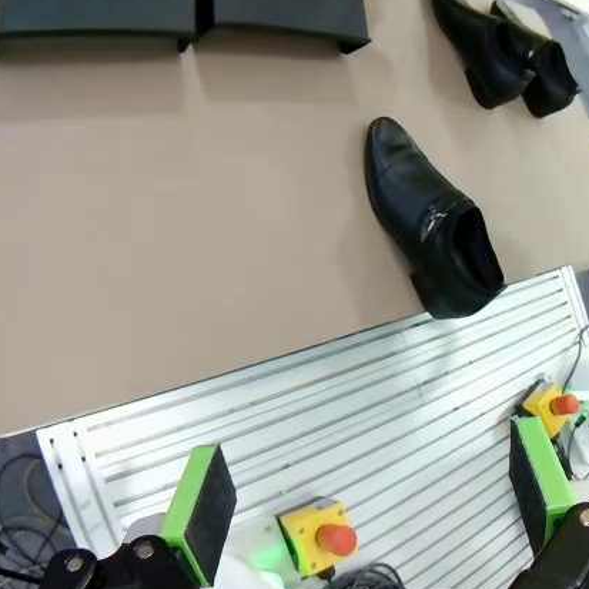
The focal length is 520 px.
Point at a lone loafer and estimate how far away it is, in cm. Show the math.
Position in the image: (434, 217)
Edge pixels: (390, 234), (464, 195)
Span in pixels = √((464 − 390)² + (234 − 195)²) = 84 px
Physical span ≈ 10.2 cm
Depth = focal length × physical span / span in pixels = 520 × 10.2 / 84 = 63.1 cm
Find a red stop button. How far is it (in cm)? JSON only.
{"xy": [331, 538], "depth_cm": 55.3}
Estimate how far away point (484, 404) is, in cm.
85.7
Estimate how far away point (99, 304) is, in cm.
42.6
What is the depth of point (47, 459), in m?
0.48
